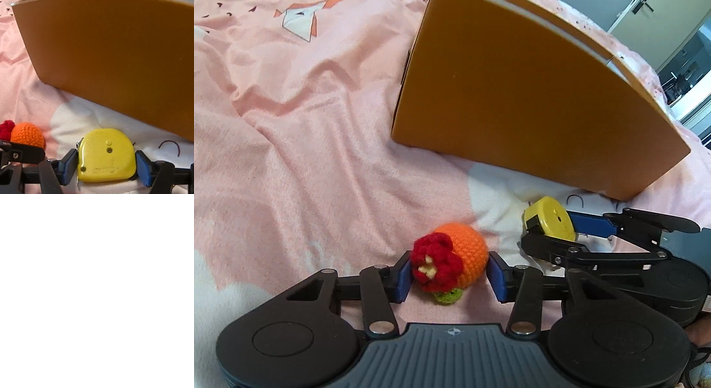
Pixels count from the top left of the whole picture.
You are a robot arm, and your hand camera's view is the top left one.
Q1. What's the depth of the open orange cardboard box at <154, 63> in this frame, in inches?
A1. approximately 4.3 in

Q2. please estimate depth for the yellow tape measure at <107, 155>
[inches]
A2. approximately 5.0 in

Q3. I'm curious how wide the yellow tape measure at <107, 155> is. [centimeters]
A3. approximately 4.5 cm

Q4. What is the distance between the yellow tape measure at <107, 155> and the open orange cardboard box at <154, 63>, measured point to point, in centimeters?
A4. approximately 7.7 cm

